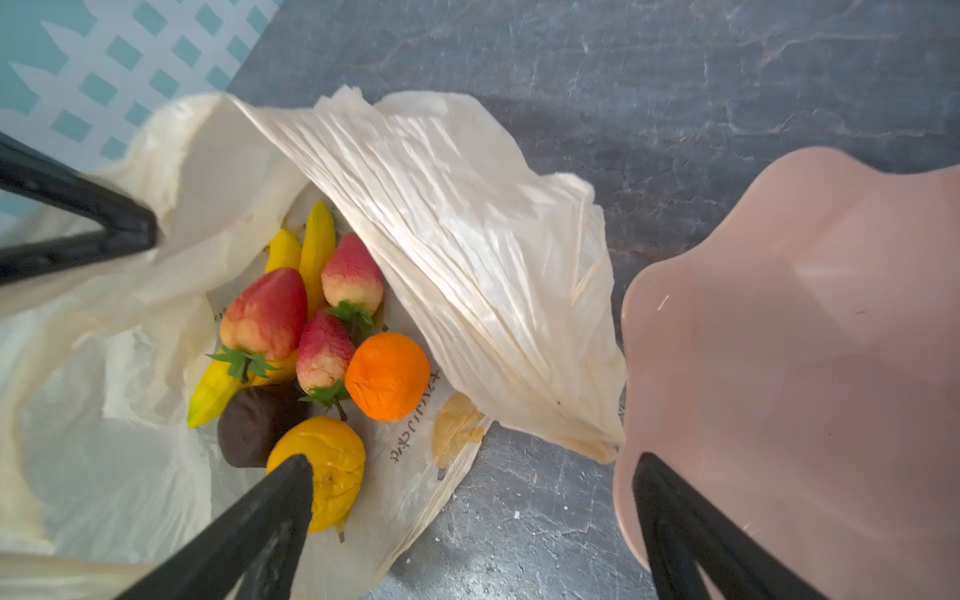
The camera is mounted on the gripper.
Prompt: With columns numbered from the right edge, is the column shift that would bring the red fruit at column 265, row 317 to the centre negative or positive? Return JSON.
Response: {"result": "negative"}

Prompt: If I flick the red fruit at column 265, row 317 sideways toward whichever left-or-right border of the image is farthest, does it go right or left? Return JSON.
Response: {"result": "right"}

